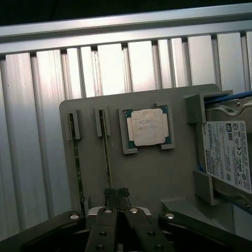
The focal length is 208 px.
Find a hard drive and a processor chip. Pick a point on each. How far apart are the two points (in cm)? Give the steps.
Hard drive: pixel (232, 157), depth ≈ 18.9 cm
Processor chip: pixel (148, 127), depth ≈ 24.8 cm
Gap across the image ≈ 7.1 cm
Depth gap = 24.8 − 18.9 = 5.9 cm
Straight-line distance = √(gap across the image² + depth gap²) = √(7.1² + 5.9²) = 9.2 cm
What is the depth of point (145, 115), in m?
0.248
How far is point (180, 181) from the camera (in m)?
0.264
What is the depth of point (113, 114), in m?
0.260
